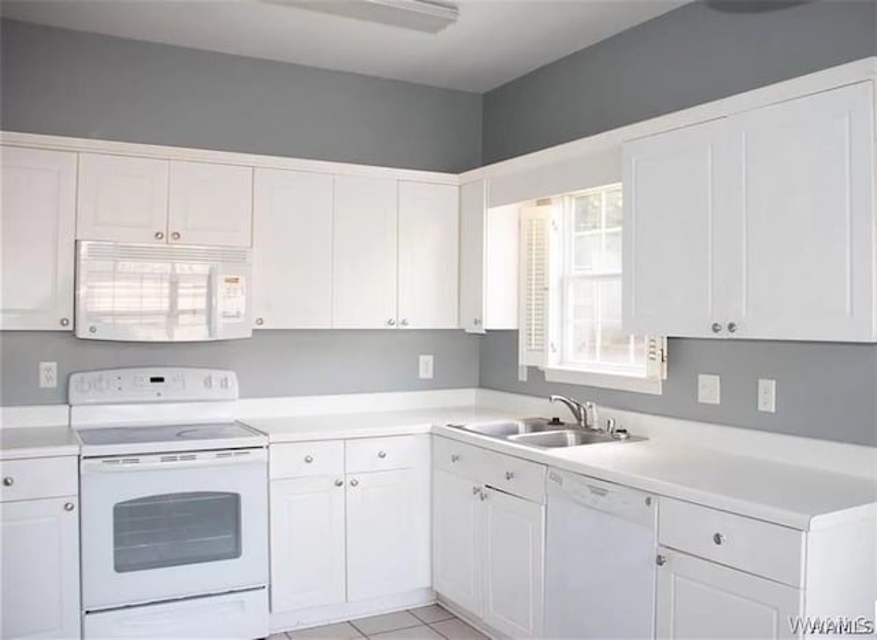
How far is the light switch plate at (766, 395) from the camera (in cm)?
282.2
